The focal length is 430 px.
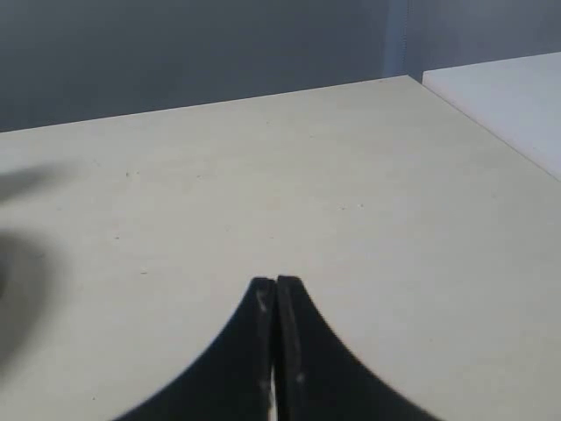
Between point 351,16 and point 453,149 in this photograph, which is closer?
point 453,149

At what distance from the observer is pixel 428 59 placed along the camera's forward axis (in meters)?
0.891

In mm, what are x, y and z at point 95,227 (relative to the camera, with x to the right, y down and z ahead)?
(-179, 35, 425)

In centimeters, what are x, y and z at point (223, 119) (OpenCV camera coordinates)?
(-7.7, -10.0, 60.1)

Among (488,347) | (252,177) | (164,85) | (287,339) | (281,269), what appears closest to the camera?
(287,339)

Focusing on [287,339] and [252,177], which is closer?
[287,339]

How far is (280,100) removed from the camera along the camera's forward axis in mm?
638

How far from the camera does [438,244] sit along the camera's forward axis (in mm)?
369

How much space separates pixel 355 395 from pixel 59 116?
811 mm

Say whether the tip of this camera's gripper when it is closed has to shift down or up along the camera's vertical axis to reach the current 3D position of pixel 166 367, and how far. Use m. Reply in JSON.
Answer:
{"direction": "down", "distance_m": 0.087}

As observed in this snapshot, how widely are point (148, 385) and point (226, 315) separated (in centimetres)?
7.0

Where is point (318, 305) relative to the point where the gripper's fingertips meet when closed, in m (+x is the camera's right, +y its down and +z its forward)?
(0.030, 0.054, 0.205)

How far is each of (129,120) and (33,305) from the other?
0.336 m

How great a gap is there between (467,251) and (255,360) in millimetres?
327

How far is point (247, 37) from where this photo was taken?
2.586 feet

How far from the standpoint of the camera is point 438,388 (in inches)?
10.53

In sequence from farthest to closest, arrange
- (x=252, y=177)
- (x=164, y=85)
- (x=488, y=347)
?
(x=164, y=85), (x=252, y=177), (x=488, y=347)

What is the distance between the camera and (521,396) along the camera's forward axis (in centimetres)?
25.9

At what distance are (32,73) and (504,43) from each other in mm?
821

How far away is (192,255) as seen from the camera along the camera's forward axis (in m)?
0.381

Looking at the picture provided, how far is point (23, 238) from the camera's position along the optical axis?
0.419 meters

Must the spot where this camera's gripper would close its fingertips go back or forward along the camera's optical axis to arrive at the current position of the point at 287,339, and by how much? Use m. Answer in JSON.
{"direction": "back", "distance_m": 0.035}

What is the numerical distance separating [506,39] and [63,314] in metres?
0.822

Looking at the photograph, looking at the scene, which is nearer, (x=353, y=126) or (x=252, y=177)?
(x=252, y=177)

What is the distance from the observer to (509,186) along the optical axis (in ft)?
1.404

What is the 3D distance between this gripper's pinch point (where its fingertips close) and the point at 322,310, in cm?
21.2

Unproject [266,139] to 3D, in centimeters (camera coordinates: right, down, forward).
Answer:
(-1.6, -6.6, 54.4)
